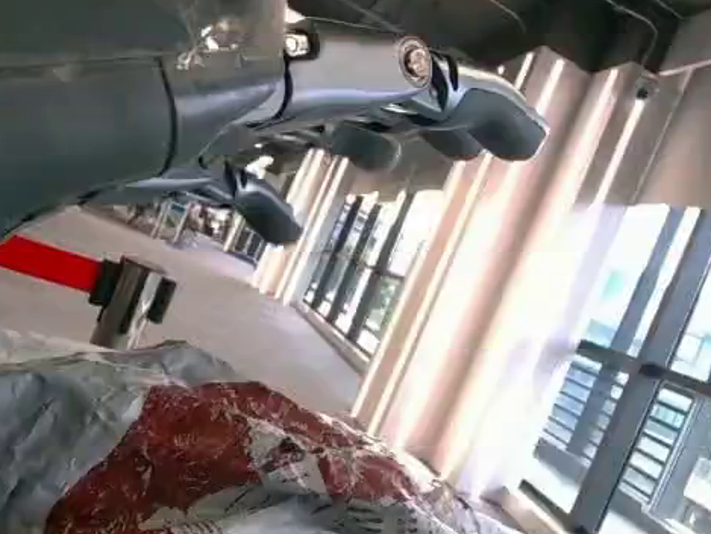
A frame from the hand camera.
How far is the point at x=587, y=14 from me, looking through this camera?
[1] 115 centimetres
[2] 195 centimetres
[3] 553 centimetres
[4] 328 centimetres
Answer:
[4]
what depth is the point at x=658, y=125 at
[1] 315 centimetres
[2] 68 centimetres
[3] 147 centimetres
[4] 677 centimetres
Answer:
[1]
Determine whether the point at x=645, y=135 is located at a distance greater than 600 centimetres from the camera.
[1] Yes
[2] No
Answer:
[2]
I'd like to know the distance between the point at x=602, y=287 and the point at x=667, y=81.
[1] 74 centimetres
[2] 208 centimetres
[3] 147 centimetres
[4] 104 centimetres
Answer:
[4]
